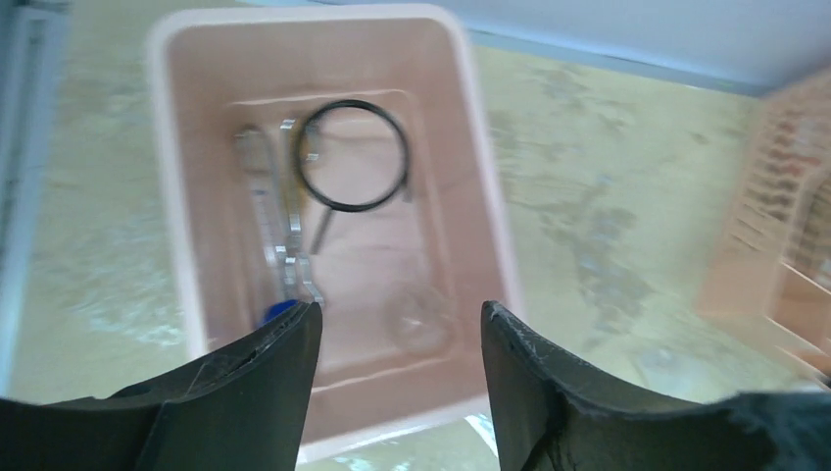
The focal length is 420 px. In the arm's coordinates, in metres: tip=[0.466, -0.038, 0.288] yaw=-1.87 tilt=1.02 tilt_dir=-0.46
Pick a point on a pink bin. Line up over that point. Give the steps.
Pink bin: at (252, 64)
Spot straight below the gripper: (343, 310)
Offset right in the picture ≈ -0.083 m
Offset up in the picture ≈ 0.184 m
Picture right, in the arm's axes = (cos(yaw), sin(yaw)) = (cos(-1.87), sin(-1.87)) = (-0.295, -0.956)
Picture up, in the arm's axes = (-sin(yaw), cos(yaw)) = (0.956, -0.295)
Move = offset right * picture right + offset up * picture up = -0.083 * (-0.295, -0.956) + 0.184 * (0.956, -0.295) = (0.200, 0.025) m
New position = tip + move = (0.466, -0.038) + (0.200, 0.025) = (0.666, -0.013) m
Distance to move = sqrt(0.200^2 + 0.025^2) = 0.202 m
Lined up before moving (within 0.02 m)? 0.202 >= 0.02, so no
